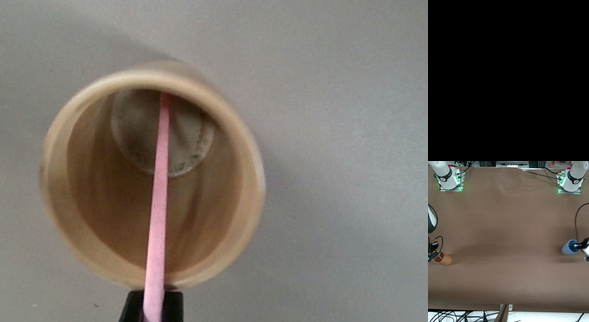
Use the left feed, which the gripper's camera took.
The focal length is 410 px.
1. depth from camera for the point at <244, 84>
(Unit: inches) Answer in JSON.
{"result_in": 10.1}
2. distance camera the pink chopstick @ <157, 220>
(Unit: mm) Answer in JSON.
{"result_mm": 167}
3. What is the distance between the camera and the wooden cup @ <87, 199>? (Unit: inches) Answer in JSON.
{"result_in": 6.8}
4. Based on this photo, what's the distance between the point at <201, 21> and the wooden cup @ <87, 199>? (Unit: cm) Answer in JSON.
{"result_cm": 13.2}
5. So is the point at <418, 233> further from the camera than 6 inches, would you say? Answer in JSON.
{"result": true}
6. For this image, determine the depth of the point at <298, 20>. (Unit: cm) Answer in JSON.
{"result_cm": 24.8}
